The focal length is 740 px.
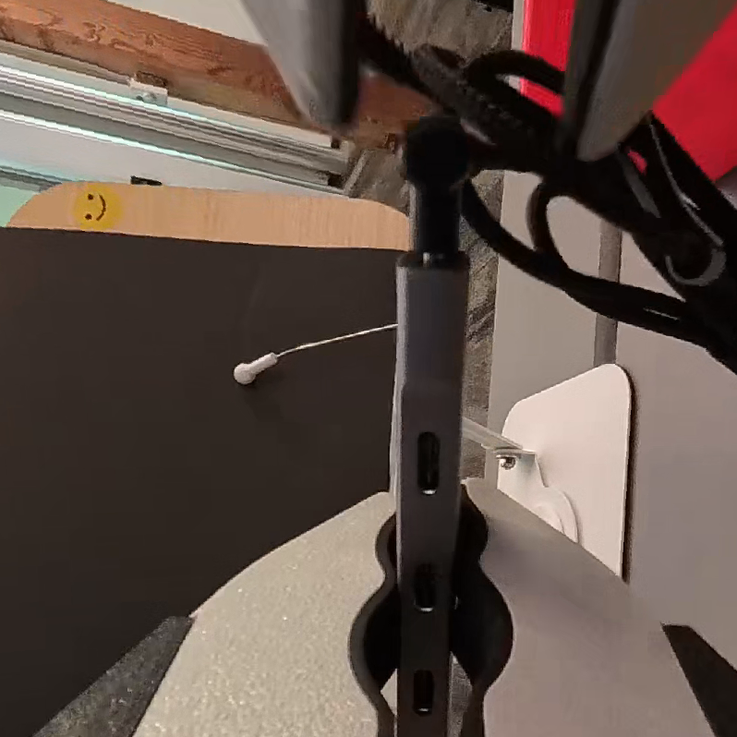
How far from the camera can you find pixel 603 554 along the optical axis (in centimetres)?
41.1

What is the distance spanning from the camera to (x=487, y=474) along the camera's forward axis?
592 mm

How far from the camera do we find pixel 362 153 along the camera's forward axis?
4.689m

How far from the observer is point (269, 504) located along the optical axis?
1.238 feet

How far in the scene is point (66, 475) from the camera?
1.308ft

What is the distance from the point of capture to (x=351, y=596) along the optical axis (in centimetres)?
9.5

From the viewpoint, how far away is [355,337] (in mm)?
397

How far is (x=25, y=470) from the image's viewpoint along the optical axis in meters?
0.404
